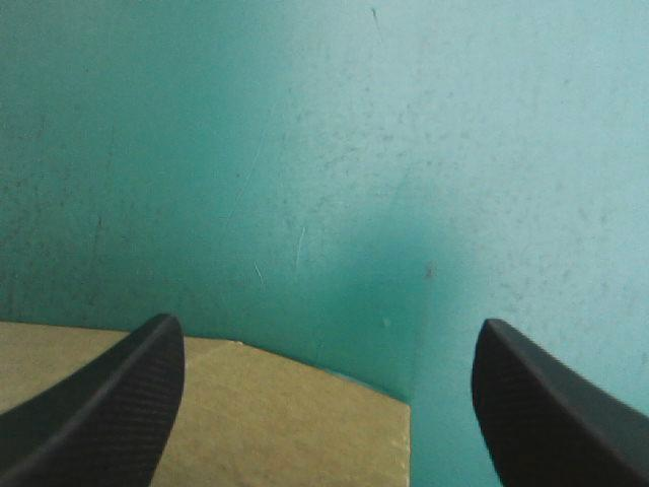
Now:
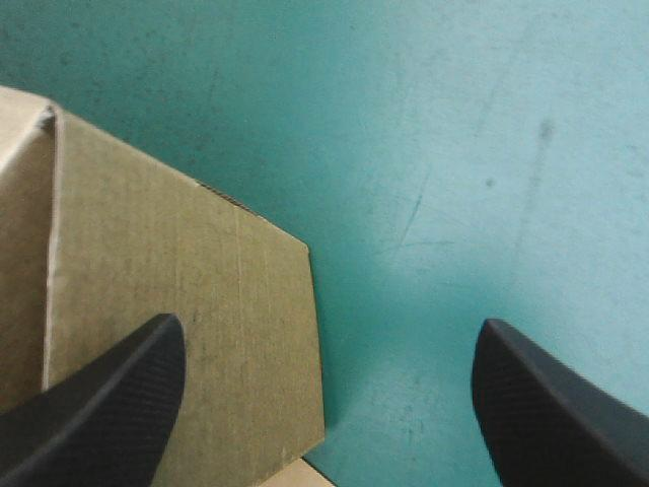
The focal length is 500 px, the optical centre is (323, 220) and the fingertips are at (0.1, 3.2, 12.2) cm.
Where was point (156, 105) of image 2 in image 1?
[38, 258]
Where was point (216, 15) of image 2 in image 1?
[91, 163]
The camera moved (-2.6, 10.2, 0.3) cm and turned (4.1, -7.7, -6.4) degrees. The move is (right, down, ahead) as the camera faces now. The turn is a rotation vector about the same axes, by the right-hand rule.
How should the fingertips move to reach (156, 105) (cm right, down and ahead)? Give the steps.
In image 1: (38, 258)
Lens distortion: small
With the camera's turn undone = (38, 258) rotated by (-4.1, 7.7, 6.4) degrees = (116, 264)
Disparity in y = 264 − 105 = 159 px
Pixels from centre = 264 − 220 = 44 px
Depth = (focal length × move down − pixels from centre × move ahead) / disparity = (500 × 10.2 − 44 × 0.3) / 159 = (5100 − 13.2) / 159 = 5086.8 / 159 = 32.0 cm
Right of the camera = (x − centre x) × depth / focal length = (156 − 323) × 32.0 / 500 = -10.7 cm
Down from the camera = (y − centre y) × depth / focal length = (105 − 220) × 32.0 / 500 = -7.4 cm
Offset = (right, down, depth) − fingertips = (-10.7, -7.4, 32.0) − (0.1, 3.2, 12.2) = (-10.8, -10.6, 19.8) cm
Between the fingers? no
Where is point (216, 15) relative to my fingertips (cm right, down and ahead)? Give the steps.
In image 1: (91, 163)
Lens distortion: small
With the camera's turn undone = (91, 163) rotated by (-4.1, 7.7, 6.4) degrees = (175, 181)
Disparity in y = 181 − 15 = 166 px
Pixels from centre = 181 − 220 = -39 px
Depth = (focal length × move down − pixels from centre × move ahead) / disparity = (500 × 10.2 − (-39) × 0.3) / 166 = (5100 − (-11.7)) / 166 = 5111.7 / 166 = 30.8 cm
Right of the camera ≈ -6.5 cm
Down from the camera ≈ -12.5 cm
Offset = (right, down, depth) − fingertips = (-6.5, -12.5, 30.8) − (0.1, 3.2, 12.2) = (-6.6, -15.7, 18.6) cm
Between the fingers? no
